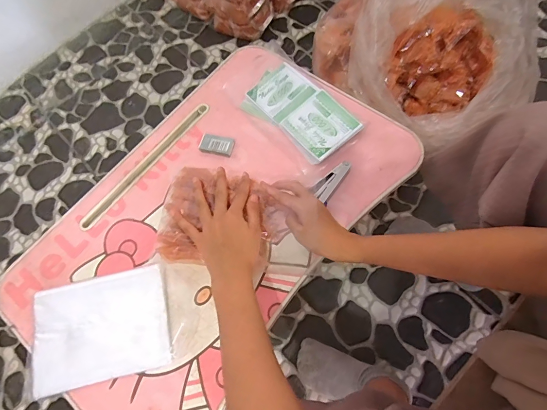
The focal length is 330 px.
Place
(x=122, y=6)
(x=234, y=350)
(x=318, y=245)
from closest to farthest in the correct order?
(x=234, y=350)
(x=318, y=245)
(x=122, y=6)

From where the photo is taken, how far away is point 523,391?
0.352 m

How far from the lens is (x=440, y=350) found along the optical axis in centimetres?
59.6

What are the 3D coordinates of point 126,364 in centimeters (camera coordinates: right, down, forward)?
(-18.8, 20.6, 44.2)

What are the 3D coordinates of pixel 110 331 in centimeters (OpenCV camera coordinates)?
(-21.5, 16.8, 45.7)

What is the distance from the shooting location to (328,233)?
1.309 feet

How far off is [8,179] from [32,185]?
0.073 meters

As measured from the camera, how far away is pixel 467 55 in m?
0.638

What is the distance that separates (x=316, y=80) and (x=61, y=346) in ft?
1.780

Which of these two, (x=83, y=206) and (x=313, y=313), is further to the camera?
(x=313, y=313)

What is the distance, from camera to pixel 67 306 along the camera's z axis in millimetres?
477

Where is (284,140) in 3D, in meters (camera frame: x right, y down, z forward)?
(0.019, -0.102, 0.522)

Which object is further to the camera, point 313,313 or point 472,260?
point 313,313

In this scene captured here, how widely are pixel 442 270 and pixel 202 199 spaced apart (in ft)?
1.001

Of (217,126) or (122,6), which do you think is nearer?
(217,126)

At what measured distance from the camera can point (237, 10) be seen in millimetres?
858

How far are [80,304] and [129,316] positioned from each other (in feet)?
0.248

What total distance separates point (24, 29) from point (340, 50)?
34.33 inches

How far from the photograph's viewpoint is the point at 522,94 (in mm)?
573

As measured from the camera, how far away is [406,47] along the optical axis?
60.3 centimetres

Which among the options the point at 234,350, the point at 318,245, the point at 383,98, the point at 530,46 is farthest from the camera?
the point at 530,46

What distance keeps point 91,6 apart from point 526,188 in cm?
116.5

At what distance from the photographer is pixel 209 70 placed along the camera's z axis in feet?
3.018
